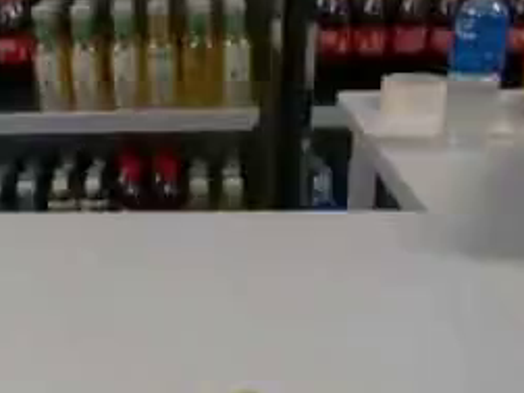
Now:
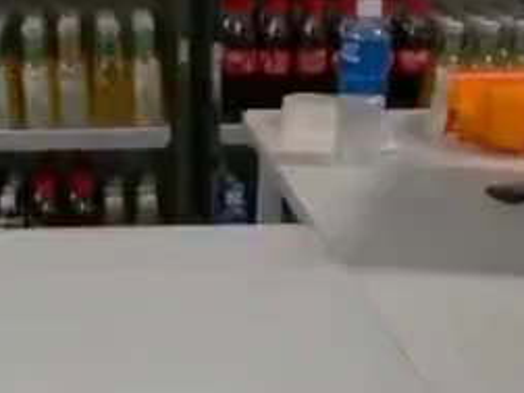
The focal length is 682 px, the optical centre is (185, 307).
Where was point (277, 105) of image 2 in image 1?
[376, 85]
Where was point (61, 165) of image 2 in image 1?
[146, 147]
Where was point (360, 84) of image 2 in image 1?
[475, 62]
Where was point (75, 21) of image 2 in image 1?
[164, 2]
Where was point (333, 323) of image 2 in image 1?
[460, 318]
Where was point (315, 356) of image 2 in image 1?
[443, 354]
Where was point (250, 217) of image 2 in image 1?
[340, 203]
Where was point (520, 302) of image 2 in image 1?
out of view
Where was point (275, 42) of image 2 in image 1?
[371, 21]
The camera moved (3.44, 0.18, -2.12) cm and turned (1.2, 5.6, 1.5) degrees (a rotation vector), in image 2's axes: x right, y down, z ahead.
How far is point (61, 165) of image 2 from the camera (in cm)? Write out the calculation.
In image 1: (146, 147)
Lens distortion: small
Without the rotation = (146, 147) rotated by (-1.2, -5.6, -1.5) degrees = (75, 162)
Shift in x = 75 - 61 = 14 px
Pixels from centre = 75 - 185 = -110 px
Depth = (focal length * move right - pixels from centre * move ahead) / shift = (682 * 3.44 - (-110) * (-2.12)) / 14 = (2346.08 - 233.2) / 14 = 2112.88 / 14 = 150.9 cm
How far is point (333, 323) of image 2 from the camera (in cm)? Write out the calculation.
In image 1: (460, 318)
Lens distortion: small
Without the rotation = (460, 318) rotated by (-1.2, -5.6, -1.5) degrees = (386, 326)
Shift in x = 386 - 333 = 53 px
Pixels from centre = 386 - 185 = 201 px
Depth = (focal length * move right - pixels from centre * move ahead) / shift = (682 * 3.44 - 201 * (-2.12)) / 53 = (2346.08 - (-426.12)) / 53 = 2772.2 / 53 = 52.3 cm
